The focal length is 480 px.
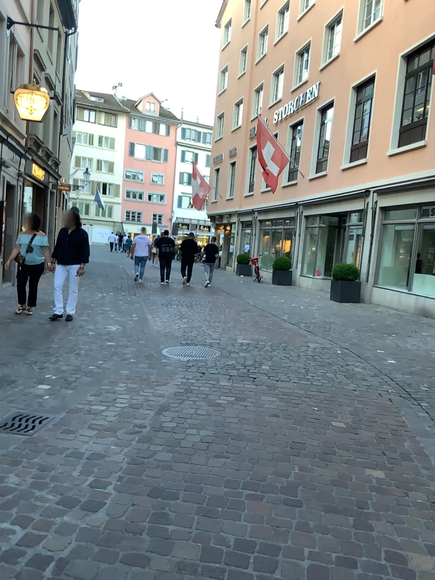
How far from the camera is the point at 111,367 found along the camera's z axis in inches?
185

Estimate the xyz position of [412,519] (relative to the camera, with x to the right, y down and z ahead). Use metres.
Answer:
(0.97, 1.17, 2.40)

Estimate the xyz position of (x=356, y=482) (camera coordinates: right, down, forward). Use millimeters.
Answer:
(782, 1118, 2719)

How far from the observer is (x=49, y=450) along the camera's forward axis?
280cm

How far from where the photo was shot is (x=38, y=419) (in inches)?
129

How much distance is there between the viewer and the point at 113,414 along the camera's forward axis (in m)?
3.47

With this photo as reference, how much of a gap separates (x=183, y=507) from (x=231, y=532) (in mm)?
277

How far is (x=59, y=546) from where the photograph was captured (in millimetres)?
1954

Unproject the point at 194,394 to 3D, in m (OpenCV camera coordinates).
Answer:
(-0.18, 0.94, 4.09)

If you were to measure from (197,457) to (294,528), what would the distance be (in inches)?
31.9

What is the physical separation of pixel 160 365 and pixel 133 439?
1901 millimetres

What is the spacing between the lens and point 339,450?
3150 mm

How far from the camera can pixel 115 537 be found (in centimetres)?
204

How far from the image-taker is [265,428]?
343cm

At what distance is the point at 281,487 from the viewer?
258 centimetres

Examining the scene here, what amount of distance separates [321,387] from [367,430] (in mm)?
1032
